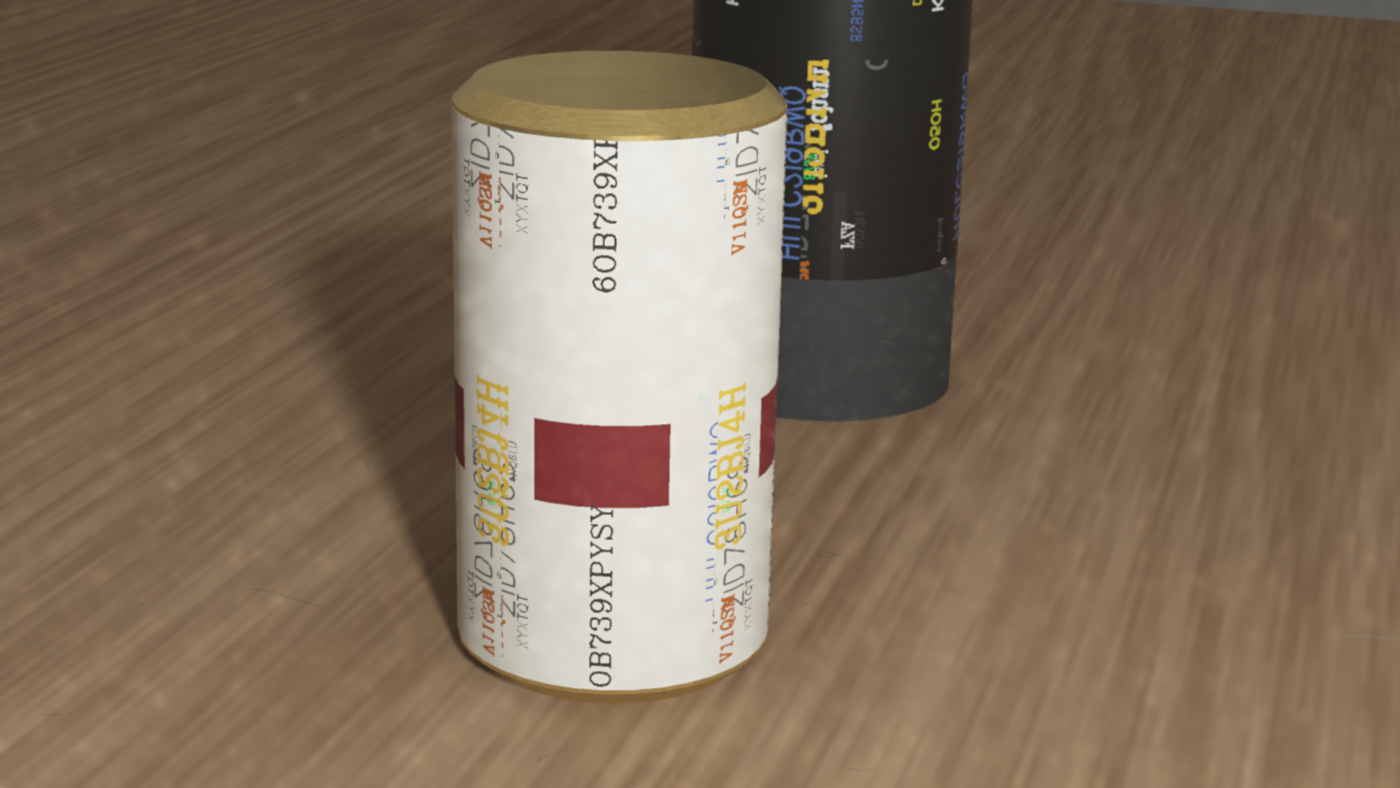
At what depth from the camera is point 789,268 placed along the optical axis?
61.8cm

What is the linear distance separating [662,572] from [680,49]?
71.0 centimetres

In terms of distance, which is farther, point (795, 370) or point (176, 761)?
point (795, 370)

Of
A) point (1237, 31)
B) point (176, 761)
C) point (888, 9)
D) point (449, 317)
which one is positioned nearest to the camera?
point (176, 761)

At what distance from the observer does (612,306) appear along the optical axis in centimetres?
43.6

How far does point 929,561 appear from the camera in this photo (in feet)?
1.775

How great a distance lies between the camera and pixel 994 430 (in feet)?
2.057

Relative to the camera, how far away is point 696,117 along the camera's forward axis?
1.414ft

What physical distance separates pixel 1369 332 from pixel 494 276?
371mm

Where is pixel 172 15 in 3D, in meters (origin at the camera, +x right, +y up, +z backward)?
(-0.272, 0.195, -1.191)

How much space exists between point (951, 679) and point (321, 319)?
0.960 ft

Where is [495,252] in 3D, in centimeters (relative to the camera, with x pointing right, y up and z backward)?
(-3.9, 2.7, -44.2)

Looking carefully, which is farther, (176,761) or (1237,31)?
(1237,31)

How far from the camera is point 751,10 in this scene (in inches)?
23.69

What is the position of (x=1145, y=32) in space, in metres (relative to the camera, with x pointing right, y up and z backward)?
(0.233, 0.189, -1.211)

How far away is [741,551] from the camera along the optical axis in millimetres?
467

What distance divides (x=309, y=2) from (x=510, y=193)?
0.838 m

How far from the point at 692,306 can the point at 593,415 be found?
2.8 centimetres

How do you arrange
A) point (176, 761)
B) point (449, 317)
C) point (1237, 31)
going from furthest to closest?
point (1237, 31) > point (449, 317) > point (176, 761)

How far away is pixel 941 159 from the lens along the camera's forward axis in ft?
2.038

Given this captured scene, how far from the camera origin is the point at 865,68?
0.599 m

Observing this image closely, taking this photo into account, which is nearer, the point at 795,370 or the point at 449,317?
the point at 795,370

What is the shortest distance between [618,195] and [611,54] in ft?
0.196
